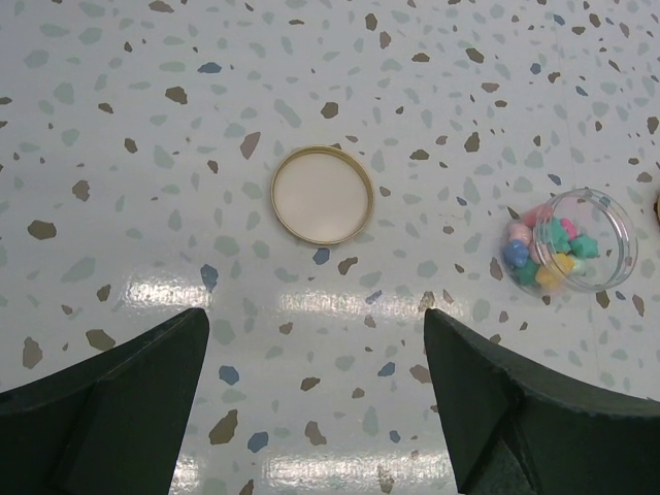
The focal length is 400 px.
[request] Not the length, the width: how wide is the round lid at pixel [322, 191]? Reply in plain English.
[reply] Somewhere near 8.6 cm.
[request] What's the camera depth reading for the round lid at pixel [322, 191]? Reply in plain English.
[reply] 33.9 cm from the camera.
